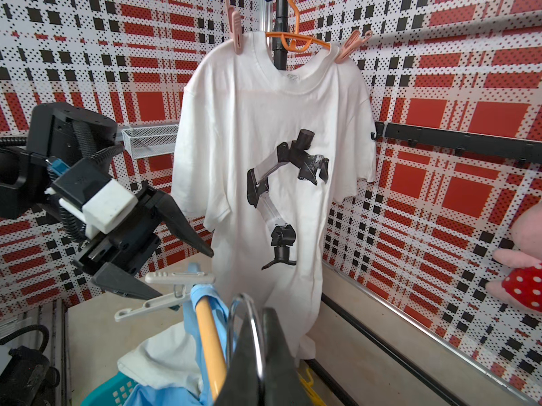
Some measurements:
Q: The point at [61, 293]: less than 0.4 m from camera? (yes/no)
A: no
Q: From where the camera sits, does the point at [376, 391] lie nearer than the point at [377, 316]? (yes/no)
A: yes
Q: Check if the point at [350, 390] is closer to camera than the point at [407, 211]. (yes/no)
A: yes
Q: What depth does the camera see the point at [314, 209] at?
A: 0.533 m
